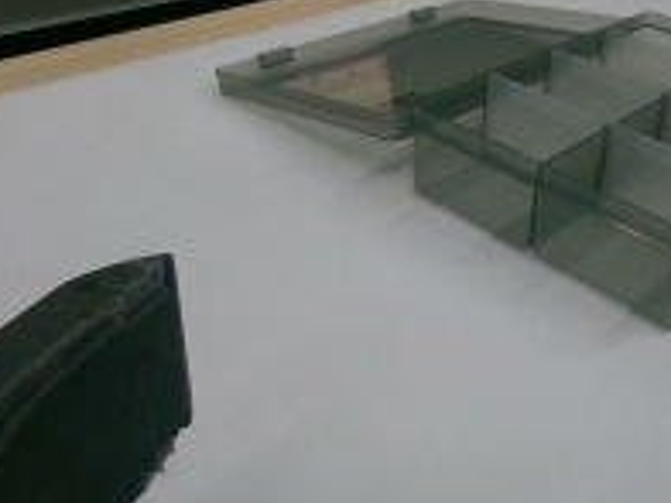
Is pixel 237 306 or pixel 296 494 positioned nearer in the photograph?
pixel 296 494

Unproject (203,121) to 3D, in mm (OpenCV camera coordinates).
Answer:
(-61, -63, 378)

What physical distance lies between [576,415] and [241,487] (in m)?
0.10

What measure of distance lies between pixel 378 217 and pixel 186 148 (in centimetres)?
10.2

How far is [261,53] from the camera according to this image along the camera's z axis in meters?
0.45

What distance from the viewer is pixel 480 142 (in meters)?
0.27

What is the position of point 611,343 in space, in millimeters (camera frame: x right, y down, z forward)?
(93, 32, 241)

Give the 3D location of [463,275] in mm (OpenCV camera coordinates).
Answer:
(48, 9, 273)

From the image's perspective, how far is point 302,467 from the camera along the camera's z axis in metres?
0.21

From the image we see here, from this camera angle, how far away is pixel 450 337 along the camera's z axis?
0.25m

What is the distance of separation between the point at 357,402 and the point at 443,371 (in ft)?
0.10

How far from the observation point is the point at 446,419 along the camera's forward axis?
22.0 cm

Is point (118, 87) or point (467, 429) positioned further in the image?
point (118, 87)

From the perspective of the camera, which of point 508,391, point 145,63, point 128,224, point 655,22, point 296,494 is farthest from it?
point 145,63

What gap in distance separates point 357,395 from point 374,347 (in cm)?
2.2

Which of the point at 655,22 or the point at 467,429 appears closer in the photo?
the point at 467,429

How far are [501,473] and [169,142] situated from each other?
229 mm

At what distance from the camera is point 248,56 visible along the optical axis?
44.5 centimetres

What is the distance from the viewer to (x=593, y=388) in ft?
0.74

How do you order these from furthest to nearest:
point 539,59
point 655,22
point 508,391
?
point 655,22
point 539,59
point 508,391

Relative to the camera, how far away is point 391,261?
0.28m

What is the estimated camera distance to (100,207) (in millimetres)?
319

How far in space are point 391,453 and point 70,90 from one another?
280 mm
